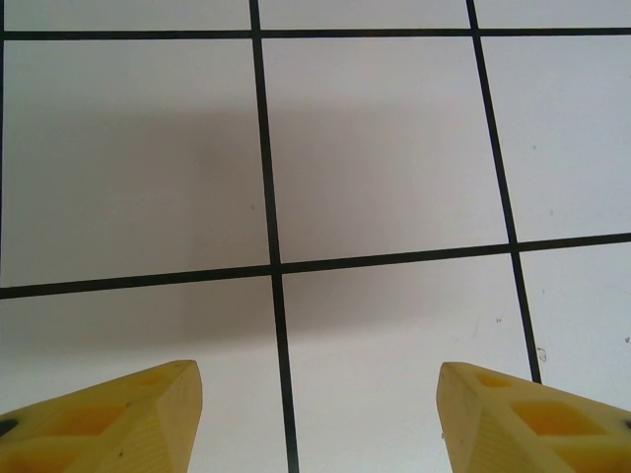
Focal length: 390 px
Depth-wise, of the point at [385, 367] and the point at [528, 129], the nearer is the point at [385, 367].
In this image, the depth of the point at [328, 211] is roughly 15.6 centimetres.
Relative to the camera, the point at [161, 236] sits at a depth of 14.6 centimetres.
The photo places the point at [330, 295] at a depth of 15.1 centimetres.
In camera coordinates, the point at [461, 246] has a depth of 16.0 centimetres.
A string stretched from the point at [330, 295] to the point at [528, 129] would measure 11.6 centimetres.
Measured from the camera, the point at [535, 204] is 16.7 centimetres away.
